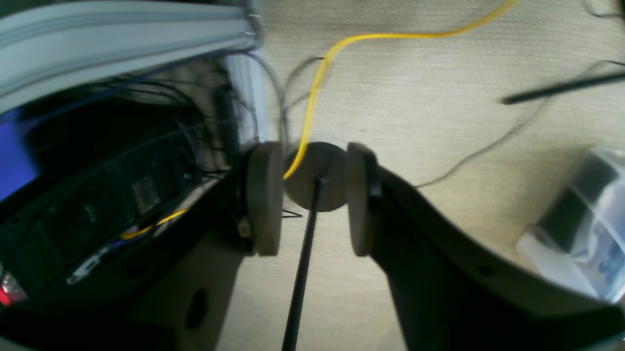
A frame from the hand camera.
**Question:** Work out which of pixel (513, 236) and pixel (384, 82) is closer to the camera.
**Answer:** Pixel (384, 82).

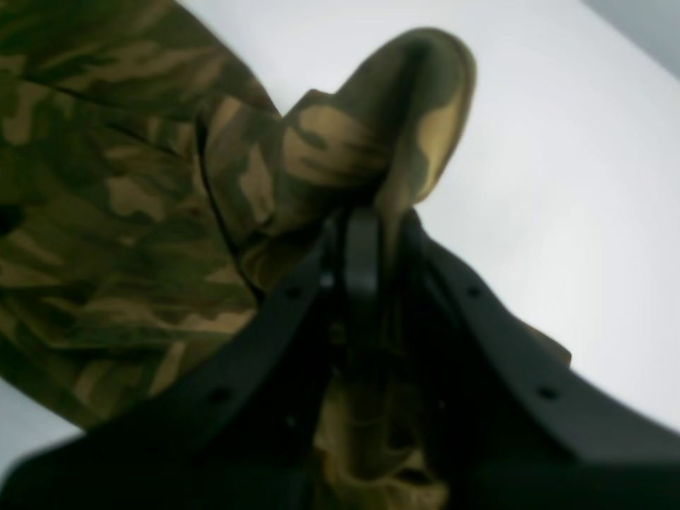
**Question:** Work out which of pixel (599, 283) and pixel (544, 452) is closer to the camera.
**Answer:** Pixel (544, 452).

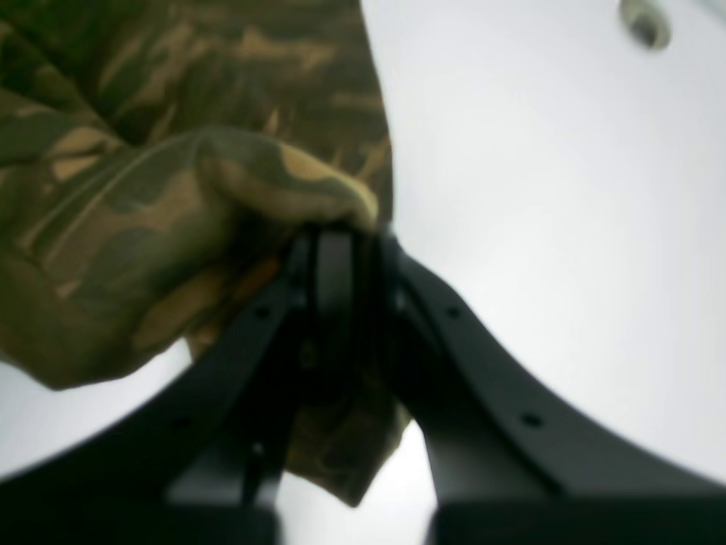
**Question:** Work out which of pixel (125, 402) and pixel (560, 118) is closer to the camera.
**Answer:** Pixel (125, 402).

